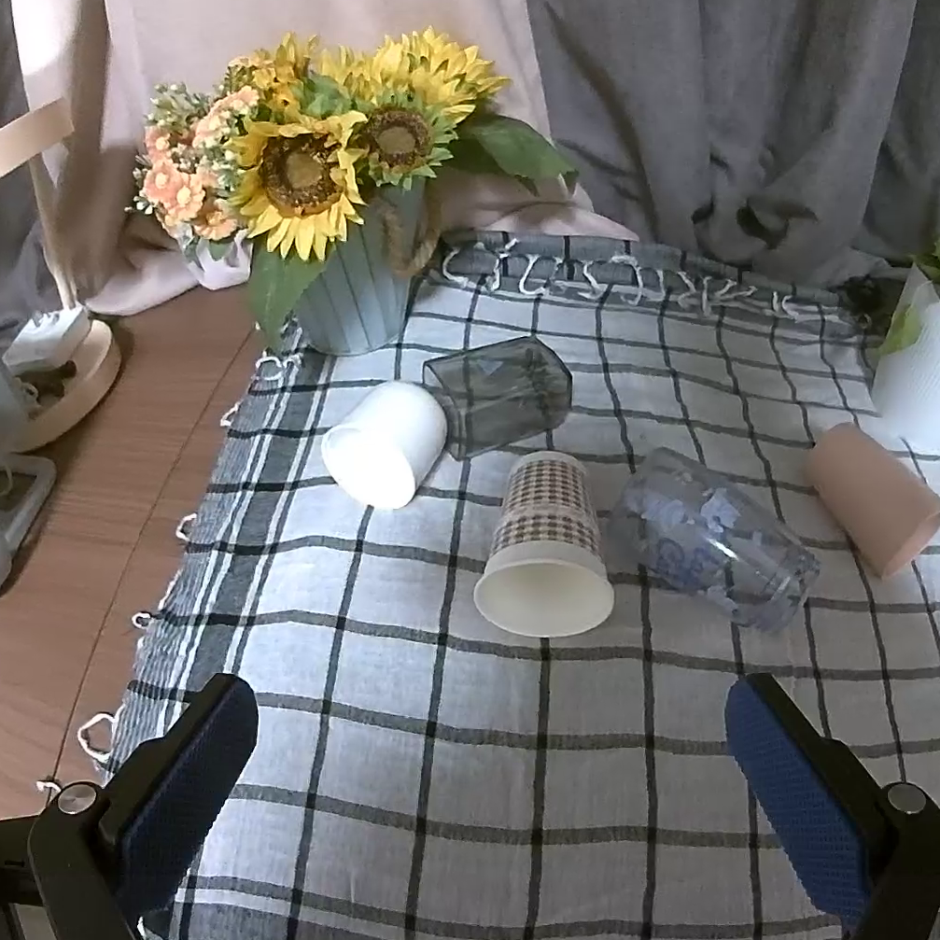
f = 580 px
To place the checked cloth located at (498,769) at the sunflower pot located at (349,293), the robot would have to move it horizontally to the left in the image.
the depth move for the checked cloth located at (498,769) to reach the sunflower pot located at (349,293), relative to the camera, is farther
Toward the checked cloth located at (498,769), the white cup located at (386,456) must move in the image in this vertical direction: down.
Sliding the pink cup located at (876,498) over to the checked cloth located at (498,769) would move it in the image in this vertical direction: down.
The checked paper cup located at (545,550) is the target; the vertical direction the checked cloth located at (498,769) needs to travel in the image is up.
Centring the pink cup located at (876,498) horizontally in the photo means moving it to the left.
